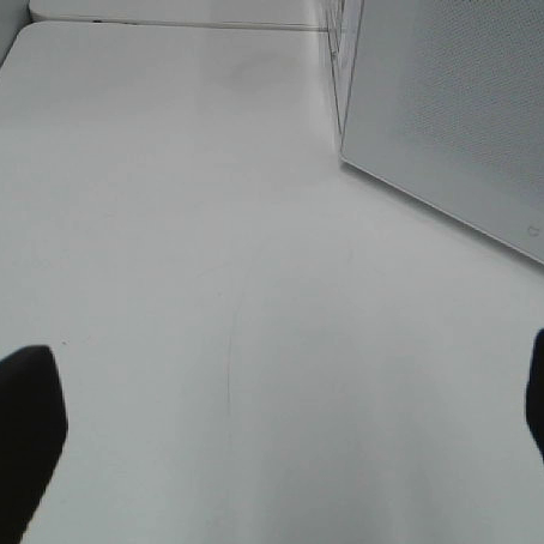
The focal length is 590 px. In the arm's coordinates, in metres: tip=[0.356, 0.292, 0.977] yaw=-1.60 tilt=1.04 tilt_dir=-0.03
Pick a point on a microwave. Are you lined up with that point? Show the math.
Microwave: at (527, 116)
Going straight down, the gripper lands: below the picture
Error right in the picture ~ 0.152 m
Error up in the picture ~ 0.265 m
Picture right, in the arm's axes = (cos(yaw), sin(yaw)) = (cos(-1.60), sin(-1.60)) = (-0.029, -1.000)
Picture up, in the arm's axes = (-sin(yaw), cos(yaw)) = (1.000, -0.029)
Move = error right * picture right + error up * picture up = 0.152 * (-0.029, -1.000) + 0.265 * (1.000, -0.029) = (0.261, -0.160) m
New position = tip + move = (0.356, 0.292) + (0.261, -0.160) = (0.617, 0.132) m
Distance to move = sqrt(0.261**2 + (-0.160)**2) = 0.306 m
Lined up (within 0.02 m)? 0.306 >= 0.02, so no
